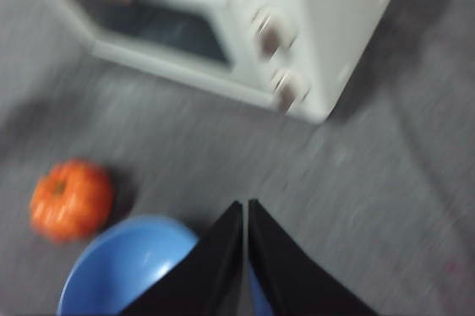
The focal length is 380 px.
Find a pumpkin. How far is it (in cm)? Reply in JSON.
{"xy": [71, 200], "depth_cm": 38.6}
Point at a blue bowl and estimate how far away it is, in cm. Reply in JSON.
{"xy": [127, 264], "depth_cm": 36.9}
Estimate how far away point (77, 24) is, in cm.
52.0
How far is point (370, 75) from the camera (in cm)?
43.7
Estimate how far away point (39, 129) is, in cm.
52.2
